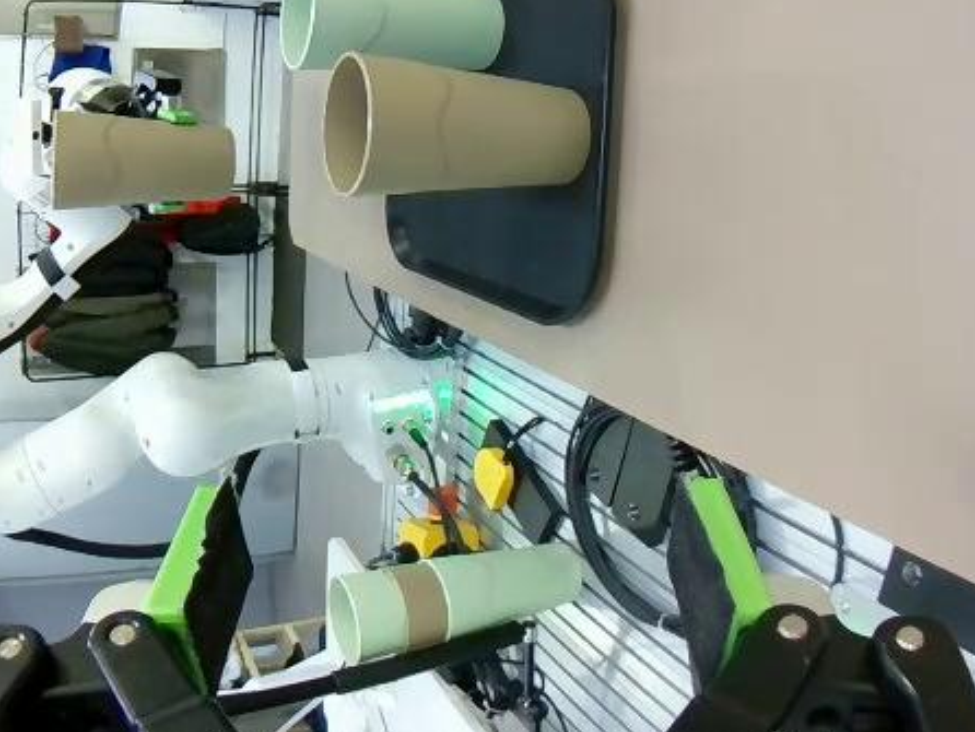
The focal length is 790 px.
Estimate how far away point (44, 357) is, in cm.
393.1
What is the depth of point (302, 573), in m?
4.111
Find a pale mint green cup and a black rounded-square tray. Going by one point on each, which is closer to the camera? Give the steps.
Pale mint green cup: pixel (342, 5), depth: about 51.7 cm
Black rounded-square tray: pixel (523, 248), depth: about 58.1 cm
Depths: 51.7 < 58.1
Answer: pale mint green cup
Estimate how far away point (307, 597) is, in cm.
405.8
